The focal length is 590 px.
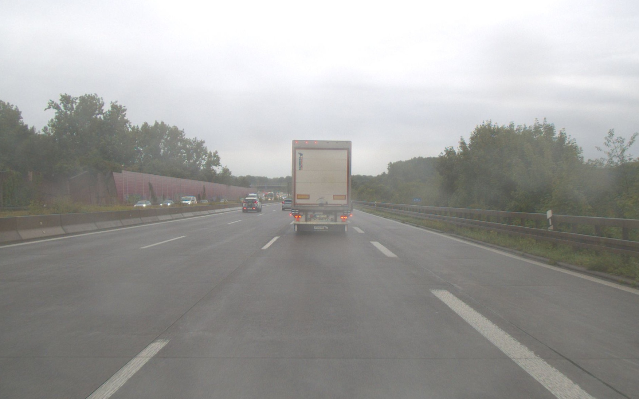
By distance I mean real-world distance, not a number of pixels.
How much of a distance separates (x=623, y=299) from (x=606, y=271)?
3.48 meters

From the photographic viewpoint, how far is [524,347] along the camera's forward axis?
6059 mm

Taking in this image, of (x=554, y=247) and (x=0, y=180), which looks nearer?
(x=554, y=247)

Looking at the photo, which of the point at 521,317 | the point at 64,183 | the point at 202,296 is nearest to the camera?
the point at 521,317

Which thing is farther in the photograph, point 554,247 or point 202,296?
point 554,247

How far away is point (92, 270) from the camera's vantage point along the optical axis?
41.1 feet

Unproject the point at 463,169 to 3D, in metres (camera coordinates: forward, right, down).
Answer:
(42.85, 10.56, -2.11)

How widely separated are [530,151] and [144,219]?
24098 millimetres

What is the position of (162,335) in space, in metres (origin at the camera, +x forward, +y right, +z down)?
(6.50, -1.72, 1.43)

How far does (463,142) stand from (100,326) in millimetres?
37956

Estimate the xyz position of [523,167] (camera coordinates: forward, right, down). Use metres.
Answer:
(31.87, 11.11, -1.68)

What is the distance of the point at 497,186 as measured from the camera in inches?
1490

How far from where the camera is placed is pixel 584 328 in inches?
279

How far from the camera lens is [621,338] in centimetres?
664

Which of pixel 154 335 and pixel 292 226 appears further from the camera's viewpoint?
pixel 292 226

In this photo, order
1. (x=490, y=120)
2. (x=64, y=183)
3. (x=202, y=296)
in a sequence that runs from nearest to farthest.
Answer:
(x=202, y=296), (x=490, y=120), (x=64, y=183)

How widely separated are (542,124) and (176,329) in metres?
36.2

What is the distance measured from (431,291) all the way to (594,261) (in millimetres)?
5136

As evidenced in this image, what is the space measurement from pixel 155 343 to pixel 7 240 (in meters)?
15.4

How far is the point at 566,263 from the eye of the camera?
14.3m

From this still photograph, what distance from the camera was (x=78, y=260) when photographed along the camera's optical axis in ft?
47.1

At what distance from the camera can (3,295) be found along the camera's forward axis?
914 cm

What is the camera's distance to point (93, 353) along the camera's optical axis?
19.0ft
